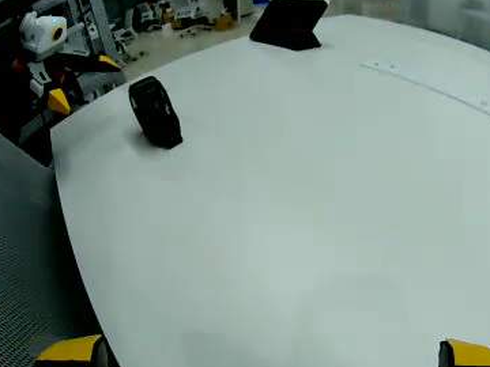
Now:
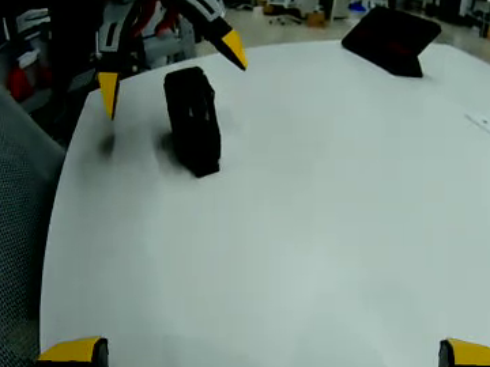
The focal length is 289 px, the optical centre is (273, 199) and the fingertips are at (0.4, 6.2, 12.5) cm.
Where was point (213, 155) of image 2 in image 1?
[177, 135]
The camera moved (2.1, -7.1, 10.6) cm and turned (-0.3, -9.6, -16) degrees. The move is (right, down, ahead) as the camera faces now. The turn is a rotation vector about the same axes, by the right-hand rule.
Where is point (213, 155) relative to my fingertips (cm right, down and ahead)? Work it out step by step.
In image 1: (177, 135)
Lens distortion: too large to triangulate
Depth ≈ 27.2 cm
Right of the camera ≈ -5.8 cm
Down from the camera ≈ -4.2 cm
Offset = (right, down, depth) - fingertips = (-5.8, -4.2, 27.2) - (0.4, 6.2, 12.5) = (-6.2, -10.4, 14.7) cm
Would the fingertips close on that exact spot? no
